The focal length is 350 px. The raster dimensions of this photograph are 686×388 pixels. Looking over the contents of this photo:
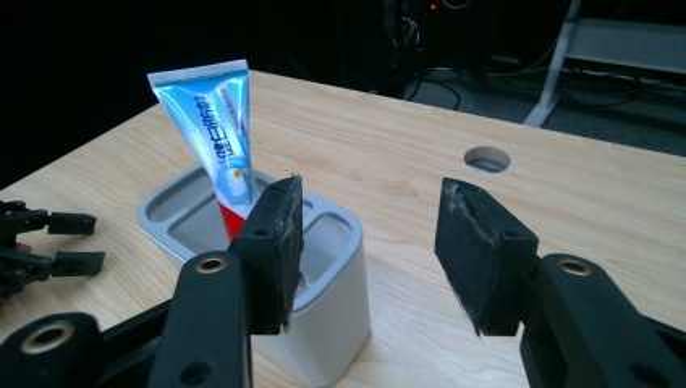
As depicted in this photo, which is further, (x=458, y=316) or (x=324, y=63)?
(x=324, y=63)

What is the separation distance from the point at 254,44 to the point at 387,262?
1.35 m

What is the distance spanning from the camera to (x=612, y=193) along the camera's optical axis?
13.35 inches

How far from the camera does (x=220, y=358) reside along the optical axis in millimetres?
48

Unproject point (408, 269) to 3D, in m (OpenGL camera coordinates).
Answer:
(0.058, -0.066, -0.306)

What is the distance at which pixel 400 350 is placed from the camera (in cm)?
25.7

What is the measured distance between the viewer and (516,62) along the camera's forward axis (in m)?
1.86

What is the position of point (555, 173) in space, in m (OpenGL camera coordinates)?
(0.224, 0.021, -0.368)

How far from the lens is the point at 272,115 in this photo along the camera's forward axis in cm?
52.8

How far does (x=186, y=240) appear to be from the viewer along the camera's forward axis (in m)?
0.22

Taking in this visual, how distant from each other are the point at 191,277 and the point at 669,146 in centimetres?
177.0

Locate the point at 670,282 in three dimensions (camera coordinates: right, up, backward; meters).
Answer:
(0.252, -0.068, -0.268)

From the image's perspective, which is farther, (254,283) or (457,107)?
(457,107)

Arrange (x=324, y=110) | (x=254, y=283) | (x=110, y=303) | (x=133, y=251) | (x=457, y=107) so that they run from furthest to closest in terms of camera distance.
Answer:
(x=457, y=107), (x=324, y=110), (x=133, y=251), (x=110, y=303), (x=254, y=283)

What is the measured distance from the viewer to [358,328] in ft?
0.79

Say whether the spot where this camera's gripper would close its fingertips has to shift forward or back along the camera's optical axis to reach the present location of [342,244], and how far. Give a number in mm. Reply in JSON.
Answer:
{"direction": "forward", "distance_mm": 103}

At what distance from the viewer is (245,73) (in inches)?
8.65

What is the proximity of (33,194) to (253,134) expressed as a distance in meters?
0.29

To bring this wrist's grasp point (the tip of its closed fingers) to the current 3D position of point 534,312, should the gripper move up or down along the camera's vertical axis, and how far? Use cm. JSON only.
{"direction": "down", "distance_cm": 1.7}

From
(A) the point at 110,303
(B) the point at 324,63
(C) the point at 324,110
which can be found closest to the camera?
(A) the point at 110,303

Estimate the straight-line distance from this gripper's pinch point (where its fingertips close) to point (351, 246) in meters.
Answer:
0.08

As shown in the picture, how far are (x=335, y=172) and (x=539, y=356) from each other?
356 millimetres

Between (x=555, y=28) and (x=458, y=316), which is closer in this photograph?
(x=458, y=316)

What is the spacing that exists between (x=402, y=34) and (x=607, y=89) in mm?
992

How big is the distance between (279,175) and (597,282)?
1.254 feet

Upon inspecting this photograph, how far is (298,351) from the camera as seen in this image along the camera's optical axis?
0.20m

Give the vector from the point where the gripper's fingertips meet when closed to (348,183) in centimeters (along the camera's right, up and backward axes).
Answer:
(-0.2, 1.8, -28.5)
